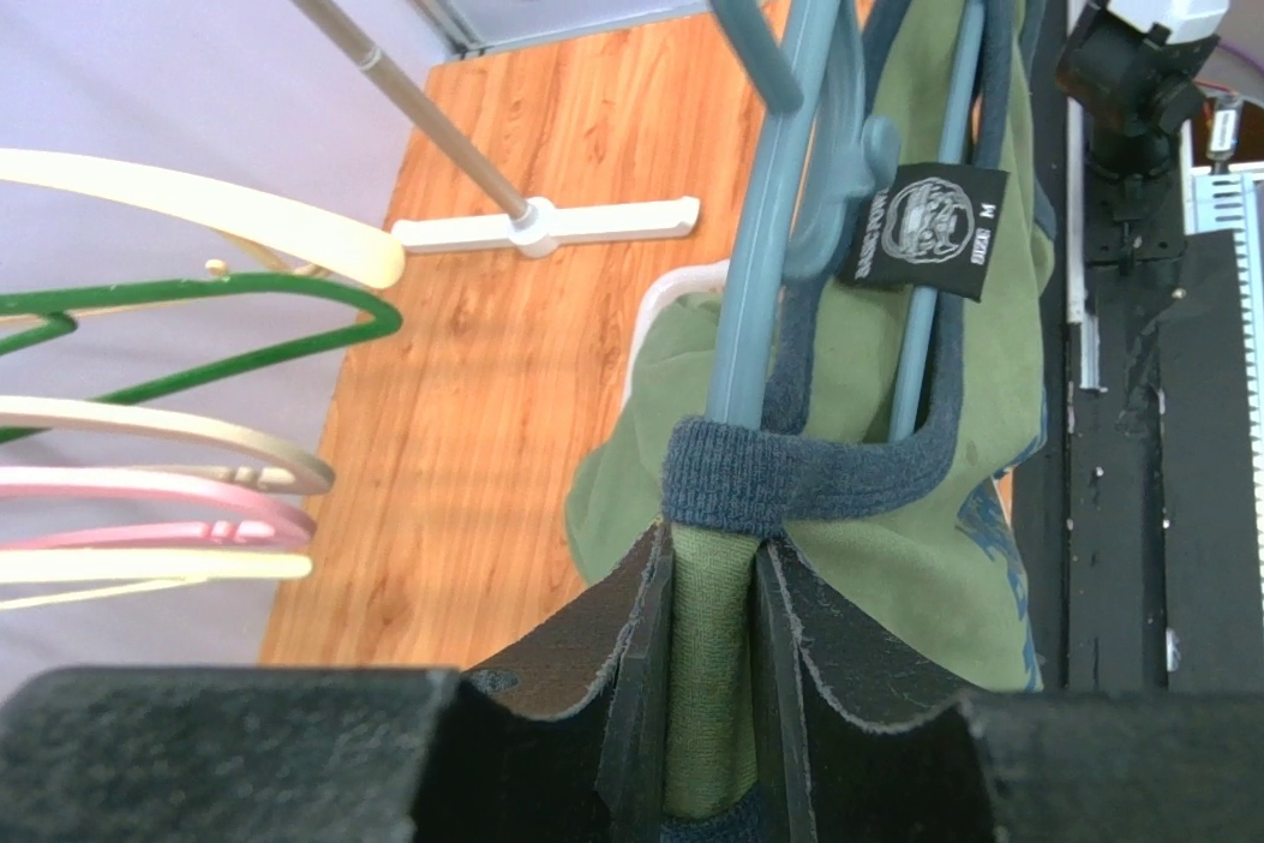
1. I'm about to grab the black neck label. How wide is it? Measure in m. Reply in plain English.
The true width of the black neck label is 0.030 m.
